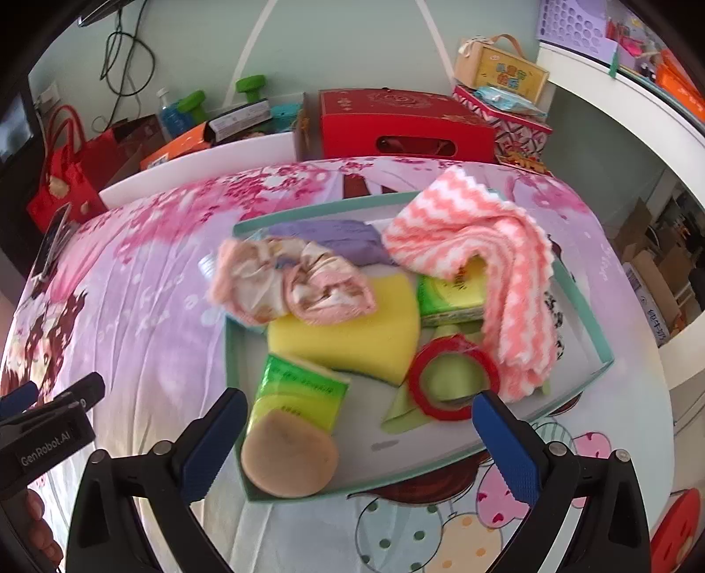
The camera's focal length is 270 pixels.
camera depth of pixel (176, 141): 318 mm
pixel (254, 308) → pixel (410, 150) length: 417 mm
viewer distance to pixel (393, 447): 159 mm
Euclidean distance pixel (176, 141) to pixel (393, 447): 529 mm
